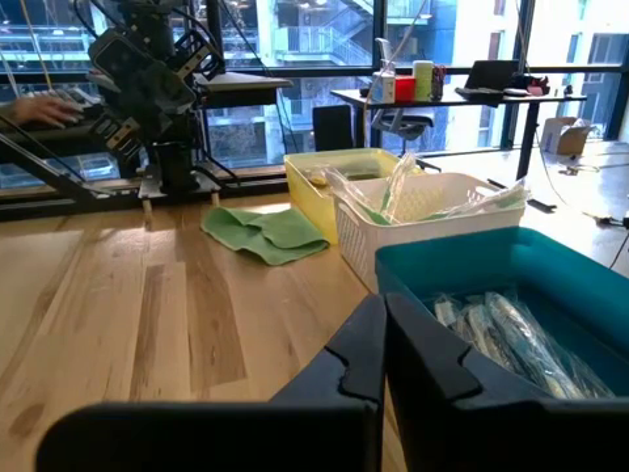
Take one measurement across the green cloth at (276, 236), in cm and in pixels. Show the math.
Physical span ≈ 15.3 cm
Endpoints: (212, 236), (322, 237)
Span in pixels = √((322 − 212)² + (237 − 236)²) = 110 px
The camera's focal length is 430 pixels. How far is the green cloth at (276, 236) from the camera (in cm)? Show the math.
Distance = focal length × physical span / span in pixels = 430 × 15.3 / 110 = 59.8 cm
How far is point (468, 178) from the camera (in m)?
0.562
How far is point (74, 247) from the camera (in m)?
0.553
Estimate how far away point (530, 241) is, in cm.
44.9
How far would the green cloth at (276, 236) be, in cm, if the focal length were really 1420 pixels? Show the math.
Distance = focal length × physical span / span in pixels = 1420 × 15.3 / 110 = 197.5 cm
